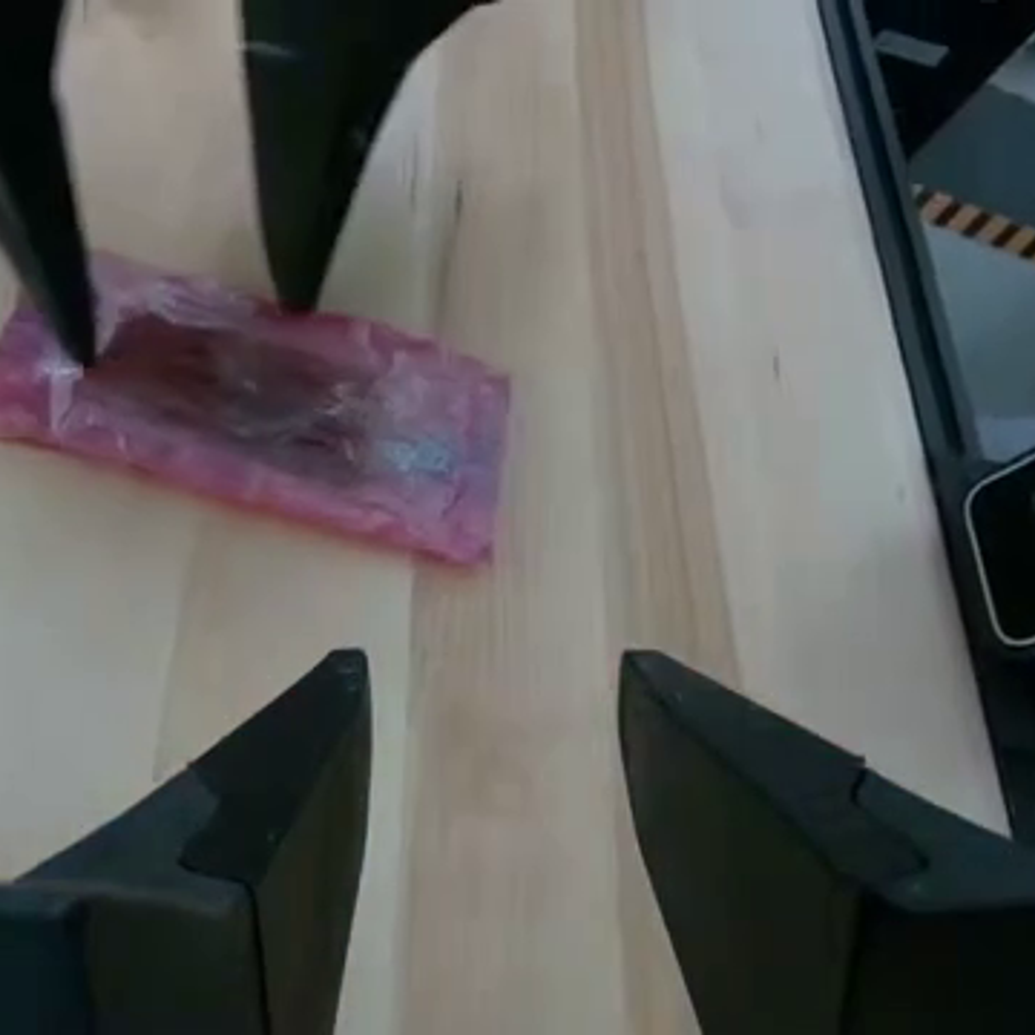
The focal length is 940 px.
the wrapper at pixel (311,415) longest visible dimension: 111 mm
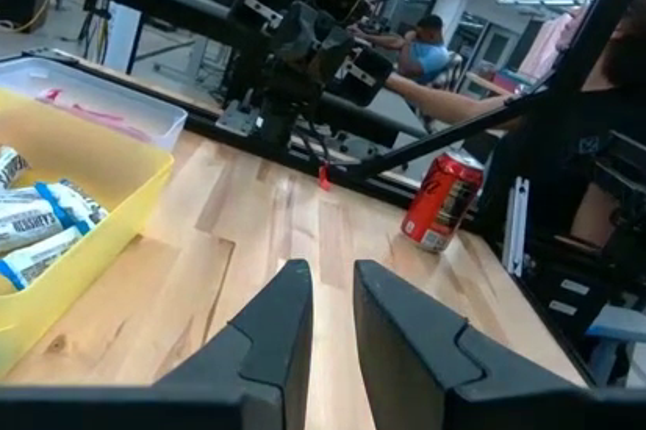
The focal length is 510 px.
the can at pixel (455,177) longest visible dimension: 127 mm
